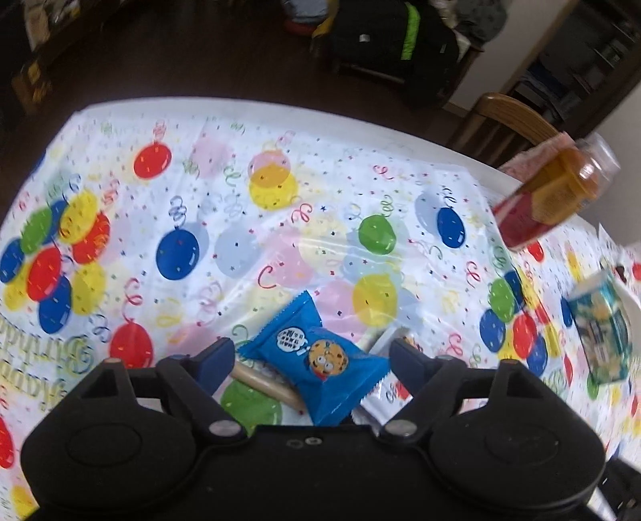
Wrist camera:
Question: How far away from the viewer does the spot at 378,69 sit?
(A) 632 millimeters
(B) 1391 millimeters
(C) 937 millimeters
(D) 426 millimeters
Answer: B

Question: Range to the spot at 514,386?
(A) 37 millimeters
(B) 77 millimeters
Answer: B

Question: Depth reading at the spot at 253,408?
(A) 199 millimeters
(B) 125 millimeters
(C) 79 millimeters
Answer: A

